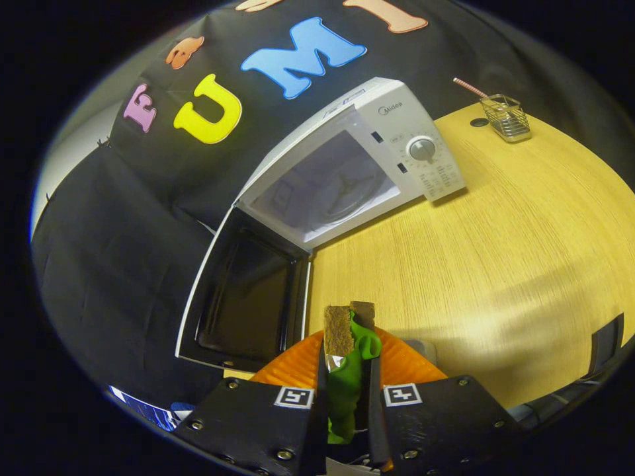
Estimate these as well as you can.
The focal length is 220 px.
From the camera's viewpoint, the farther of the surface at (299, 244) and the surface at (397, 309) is the surface at (299, 244).
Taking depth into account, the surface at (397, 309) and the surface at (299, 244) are 29.5 centimeters apart.
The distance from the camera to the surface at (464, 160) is 34.5 centimeters.
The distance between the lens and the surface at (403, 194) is 36.3 centimeters.
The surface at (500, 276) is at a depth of 20.1 centimeters.
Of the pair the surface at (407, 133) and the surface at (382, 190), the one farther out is the surface at (382, 190).
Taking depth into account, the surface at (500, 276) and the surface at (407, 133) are 25.2 centimeters apart.
